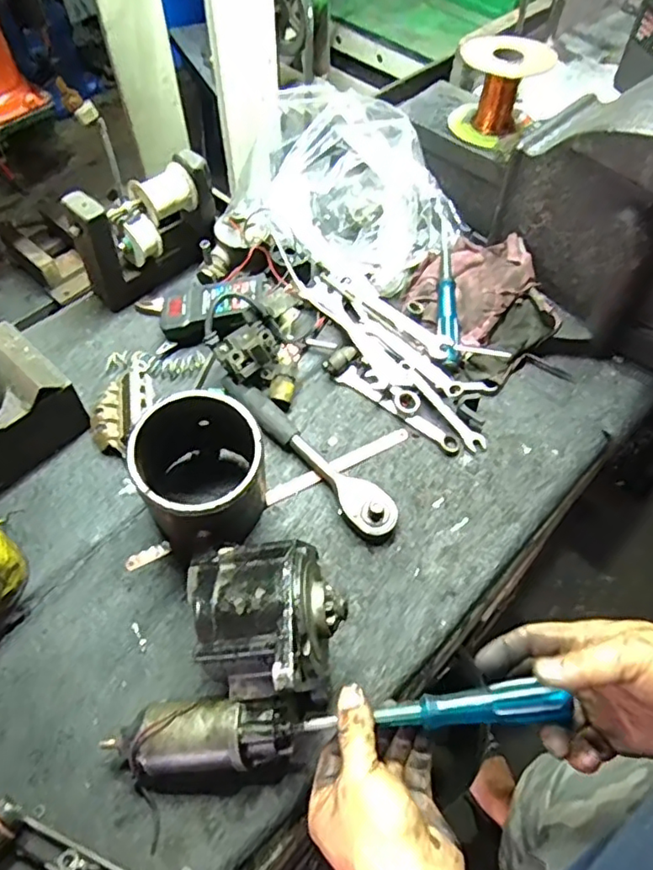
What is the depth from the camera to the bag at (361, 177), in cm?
72.4
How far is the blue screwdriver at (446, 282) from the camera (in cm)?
67.4
